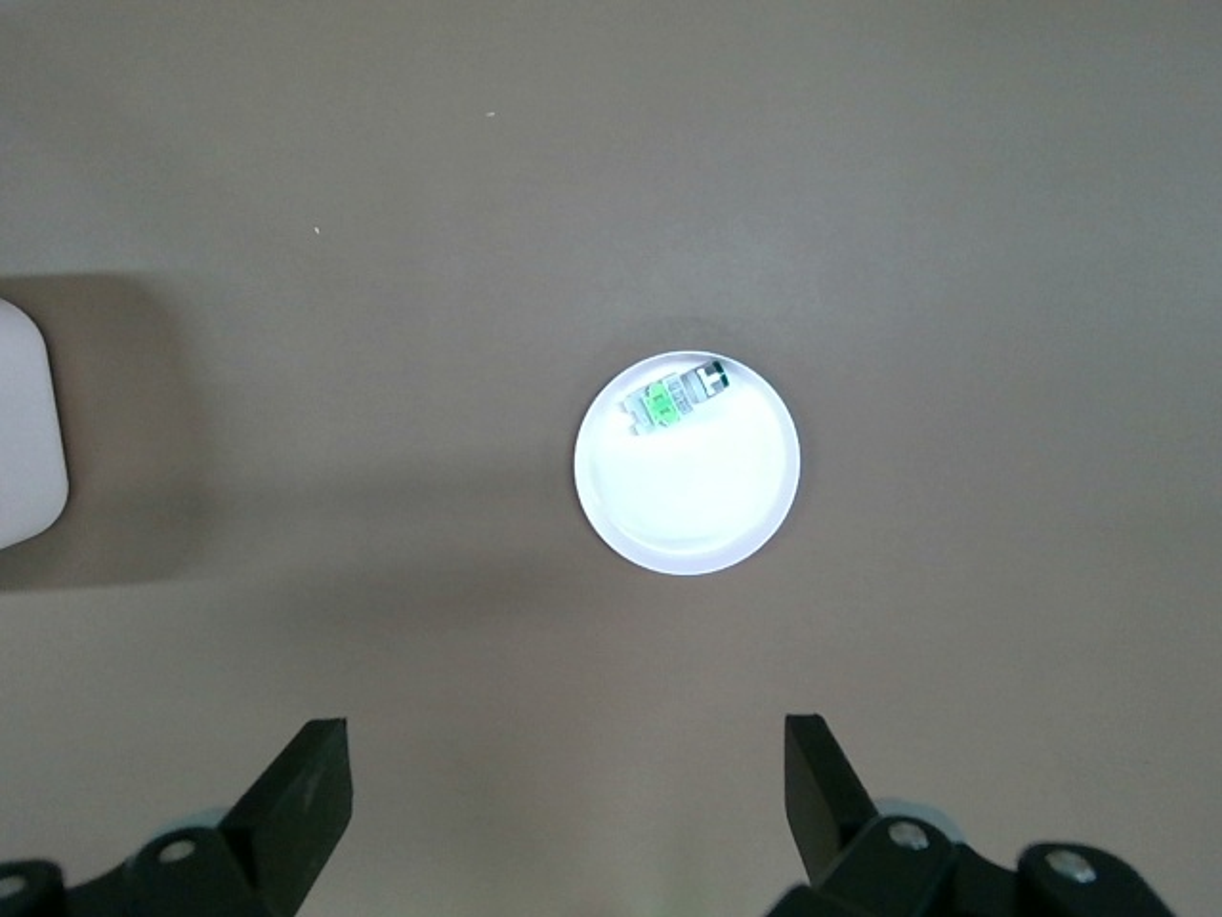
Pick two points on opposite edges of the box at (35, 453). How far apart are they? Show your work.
Actual span: about 16.8 cm
Opposite edges: (35, 323), (35, 535)
Span in pixels = 535 - 323 = 212 px
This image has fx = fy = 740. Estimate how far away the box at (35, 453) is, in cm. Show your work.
Depth = focal length * actual span / span in pixels = 740 * 16.8 / 212 = 58.6 cm
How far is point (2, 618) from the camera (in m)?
0.63
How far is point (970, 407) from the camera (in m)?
0.62
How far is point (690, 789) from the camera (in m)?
0.66
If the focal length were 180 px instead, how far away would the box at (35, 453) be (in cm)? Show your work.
Depth = focal length * actual span / span in pixels = 180 * 16.8 / 212 = 14.3 cm
